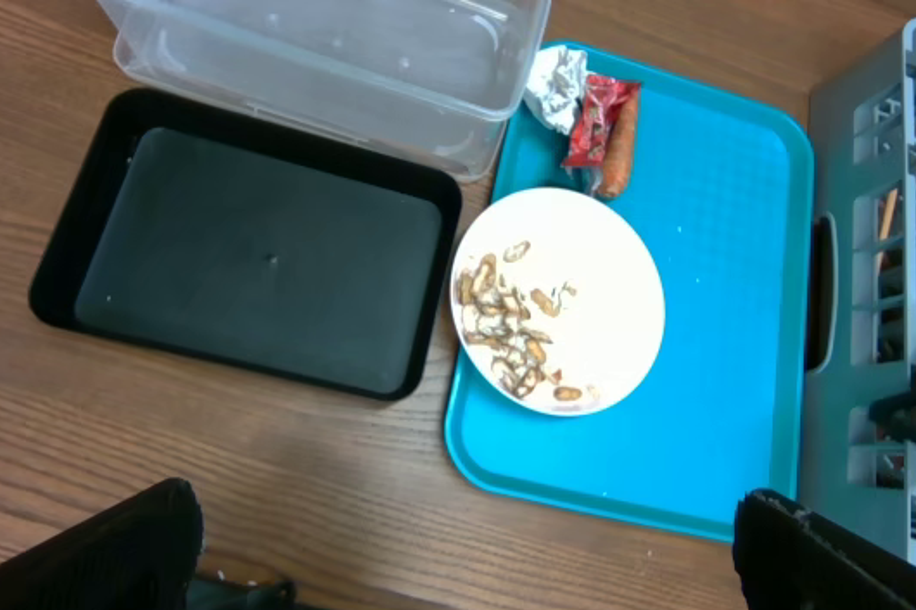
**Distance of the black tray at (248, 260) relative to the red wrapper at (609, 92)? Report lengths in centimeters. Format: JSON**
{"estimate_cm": 34.6}

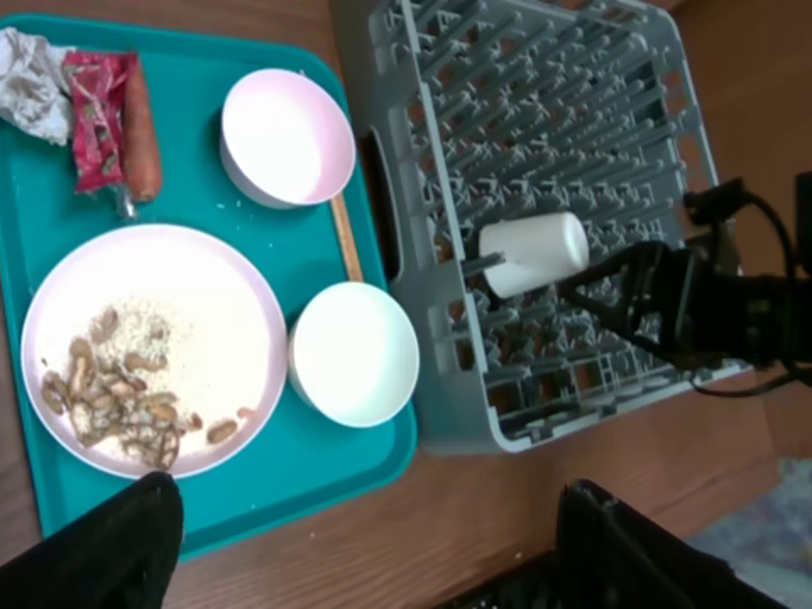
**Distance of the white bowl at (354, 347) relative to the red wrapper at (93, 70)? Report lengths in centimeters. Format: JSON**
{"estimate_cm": 29.5}

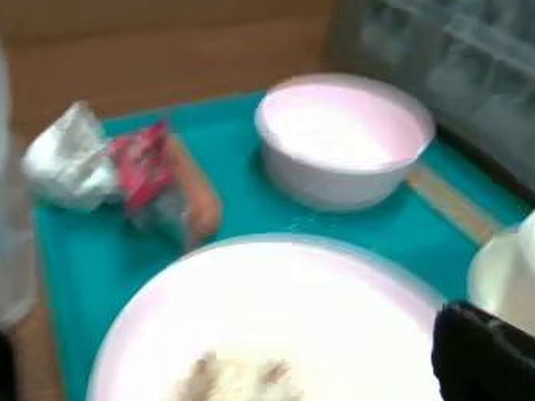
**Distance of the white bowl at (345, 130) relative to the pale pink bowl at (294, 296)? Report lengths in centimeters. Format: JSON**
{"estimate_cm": 17.2}

